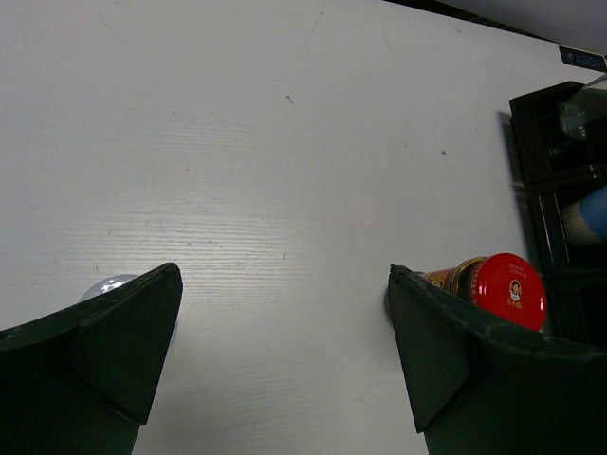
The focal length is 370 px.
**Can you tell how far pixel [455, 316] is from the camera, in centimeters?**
9.0

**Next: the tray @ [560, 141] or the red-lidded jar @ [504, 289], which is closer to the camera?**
red-lidded jar

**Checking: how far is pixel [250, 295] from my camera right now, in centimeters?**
34.9

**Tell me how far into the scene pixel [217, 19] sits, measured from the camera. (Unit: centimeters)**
40.8

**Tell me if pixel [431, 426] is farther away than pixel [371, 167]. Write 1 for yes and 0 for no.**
0

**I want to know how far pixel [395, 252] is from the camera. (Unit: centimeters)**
41.0

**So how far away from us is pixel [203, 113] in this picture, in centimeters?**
37.7

